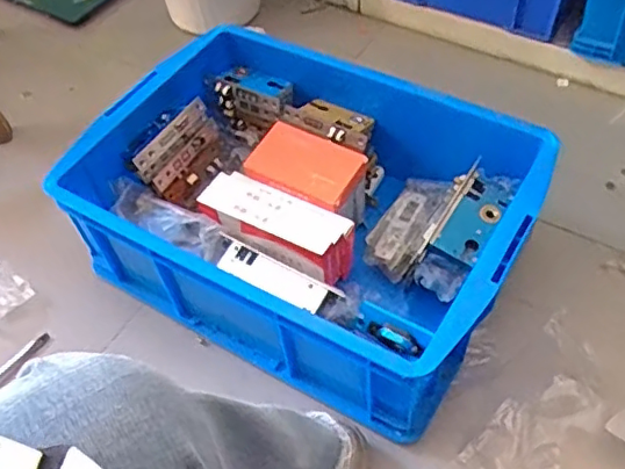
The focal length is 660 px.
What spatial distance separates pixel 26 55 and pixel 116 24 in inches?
6.57

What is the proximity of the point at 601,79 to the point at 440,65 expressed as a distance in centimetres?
24.5

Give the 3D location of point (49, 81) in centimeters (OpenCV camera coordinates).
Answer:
(-44.4, -25.8, 111.2)

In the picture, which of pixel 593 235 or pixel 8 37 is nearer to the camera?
pixel 593 235

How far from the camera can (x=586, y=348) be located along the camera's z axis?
0.720m

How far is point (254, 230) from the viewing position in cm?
76.4

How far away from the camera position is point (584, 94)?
100.7 centimetres

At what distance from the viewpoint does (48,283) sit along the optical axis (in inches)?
35.20

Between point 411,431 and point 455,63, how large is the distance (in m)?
0.641

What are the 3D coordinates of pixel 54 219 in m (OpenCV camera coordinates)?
(-0.372, -0.021, 0.950)

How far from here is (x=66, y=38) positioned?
1.170m

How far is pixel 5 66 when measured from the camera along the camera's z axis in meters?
1.100

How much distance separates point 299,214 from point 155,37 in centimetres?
61.8

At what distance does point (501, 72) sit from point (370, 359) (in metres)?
0.648

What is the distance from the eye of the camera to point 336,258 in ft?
2.457

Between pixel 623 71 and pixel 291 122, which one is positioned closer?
pixel 291 122

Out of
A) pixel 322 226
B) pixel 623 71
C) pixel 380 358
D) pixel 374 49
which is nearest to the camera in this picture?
pixel 380 358

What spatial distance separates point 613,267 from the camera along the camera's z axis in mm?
813

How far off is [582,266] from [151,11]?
85.8cm

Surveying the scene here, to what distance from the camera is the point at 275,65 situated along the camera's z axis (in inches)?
34.96

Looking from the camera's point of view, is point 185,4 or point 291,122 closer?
point 291,122

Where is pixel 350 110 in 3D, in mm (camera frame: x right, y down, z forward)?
(51, -168, 896)

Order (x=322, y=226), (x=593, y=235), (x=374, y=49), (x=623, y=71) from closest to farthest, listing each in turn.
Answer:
1. (x=322, y=226)
2. (x=593, y=235)
3. (x=623, y=71)
4. (x=374, y=49)
